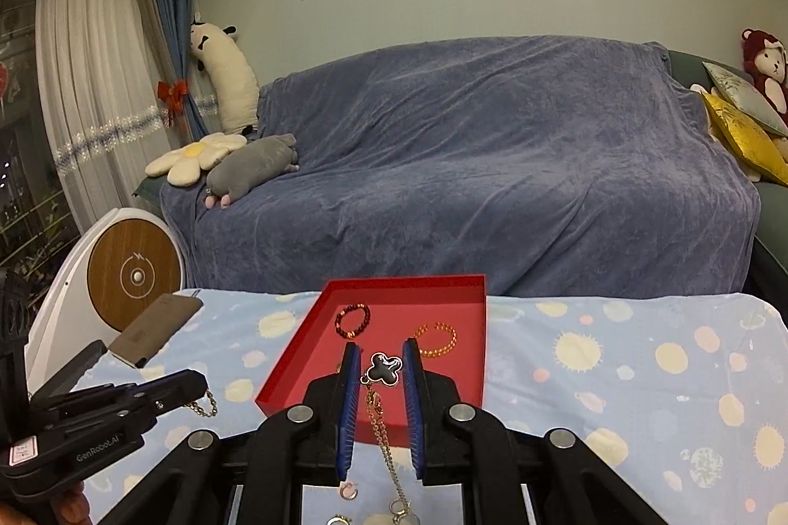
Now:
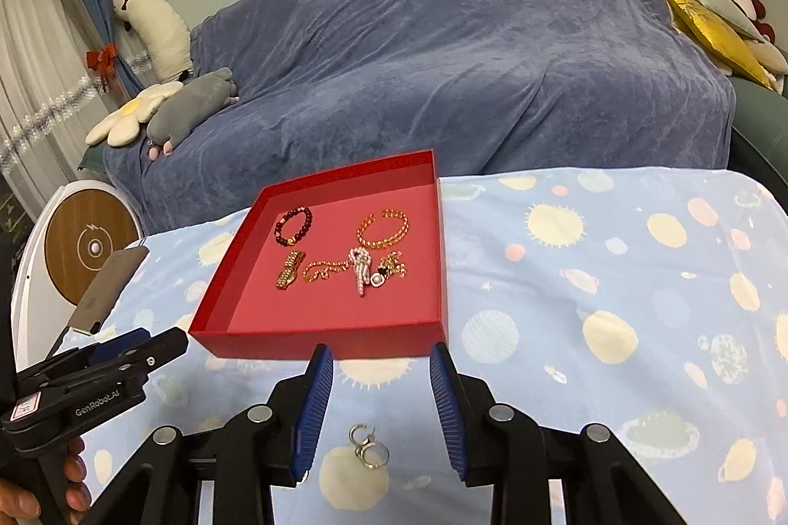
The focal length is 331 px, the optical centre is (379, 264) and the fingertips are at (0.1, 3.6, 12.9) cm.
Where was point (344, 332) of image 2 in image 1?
[400, 427]
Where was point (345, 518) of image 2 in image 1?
out of view
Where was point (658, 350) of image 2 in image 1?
[645, 460]
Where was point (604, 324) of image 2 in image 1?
[602, 439]
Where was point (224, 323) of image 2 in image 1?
[283, 397]
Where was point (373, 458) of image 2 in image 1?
out of view
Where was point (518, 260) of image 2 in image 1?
[542, 381]
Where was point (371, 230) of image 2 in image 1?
[423, 338]
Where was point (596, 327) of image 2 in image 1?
[595, 440]
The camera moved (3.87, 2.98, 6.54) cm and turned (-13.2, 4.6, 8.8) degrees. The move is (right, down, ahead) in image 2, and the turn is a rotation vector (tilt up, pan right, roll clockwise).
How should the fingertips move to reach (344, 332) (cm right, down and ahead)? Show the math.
Match in image 1: (400, 427)
Lens distortion: too large to triangulate
Estimated depth ≈ 23.5 cm
Right of the camera = (x − centre x) × depth / focal length = (344 − 379) × 23.5 / 331 = -2.5 cm
Down from the camera = (y − centre y) × depth / focal length = (332 − 264) × 23.5 / 331 = 4.8 cm
From the fingertips = (right, down, depth) − fingertips = (-2.5, 4.8, 23.5) − (0.1, 3.6, 12.9) = (-2.6, 1.2, 10.6) cm
Between the fingers? no
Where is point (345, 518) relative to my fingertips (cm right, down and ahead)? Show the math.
Match in image 1: out of view, so can't triangulate
Estimated depth ≈ 17.7 cm
Right of the camera ≈ -2.4 cm
Down from the camera ≈ 17.5 cm
From the fingertips = (right, down, depth) − fingertips = (-2.4, 17.5, 17.7) − (0.1, 3.6, 12.9) = (-2.5, 13.9, 4.8) cm
Between the fingers? no
